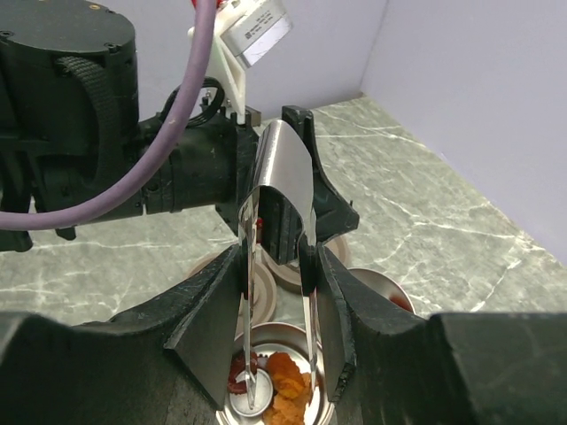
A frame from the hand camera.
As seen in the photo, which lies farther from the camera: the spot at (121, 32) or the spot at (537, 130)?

spot at (537, 130)

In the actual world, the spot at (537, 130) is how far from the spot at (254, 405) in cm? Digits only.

52.8

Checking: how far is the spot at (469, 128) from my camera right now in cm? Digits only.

59.4

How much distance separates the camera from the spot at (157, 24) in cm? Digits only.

48.0

